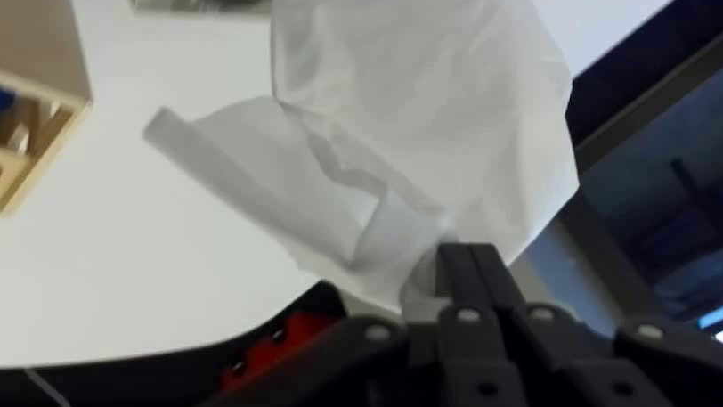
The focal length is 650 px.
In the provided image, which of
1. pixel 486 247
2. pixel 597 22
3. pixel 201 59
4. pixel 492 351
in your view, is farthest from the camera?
pixel 597 22

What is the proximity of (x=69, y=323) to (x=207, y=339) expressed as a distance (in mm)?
258

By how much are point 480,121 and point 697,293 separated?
3.718 metres

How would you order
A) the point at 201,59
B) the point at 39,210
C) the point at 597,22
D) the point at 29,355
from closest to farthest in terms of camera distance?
the point at 201,59, the point at 39,210, the point at 597,22, the point at 29,355

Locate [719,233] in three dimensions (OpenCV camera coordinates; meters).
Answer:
(1.868, 0.159, 3.452)

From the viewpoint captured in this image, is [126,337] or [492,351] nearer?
[492,351]

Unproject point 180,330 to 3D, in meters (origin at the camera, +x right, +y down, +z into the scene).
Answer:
(-0.296, 0.208, 1.058)

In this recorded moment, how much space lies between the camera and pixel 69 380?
2.941 metres

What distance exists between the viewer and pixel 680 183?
11.556 ft

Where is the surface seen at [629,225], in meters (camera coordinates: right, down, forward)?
(1.472, 0.124, 3.633)

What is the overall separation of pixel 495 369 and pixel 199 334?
1.045m

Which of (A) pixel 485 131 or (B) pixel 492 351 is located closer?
(B) pixel 492 351

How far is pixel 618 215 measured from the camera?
3.538 meters

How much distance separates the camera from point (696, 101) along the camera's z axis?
3032 millimetres

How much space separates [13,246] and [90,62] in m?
0.281

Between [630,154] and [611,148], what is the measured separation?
13.4cm

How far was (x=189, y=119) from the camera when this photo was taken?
699 millimetres

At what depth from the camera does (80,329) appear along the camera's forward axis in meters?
0.940

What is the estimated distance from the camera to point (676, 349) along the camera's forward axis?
0.378ft

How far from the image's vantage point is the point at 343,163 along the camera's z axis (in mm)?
178

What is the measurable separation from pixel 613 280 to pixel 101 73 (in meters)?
2.779

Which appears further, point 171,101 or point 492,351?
point 171,101

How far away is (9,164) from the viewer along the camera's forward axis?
1.635 feet
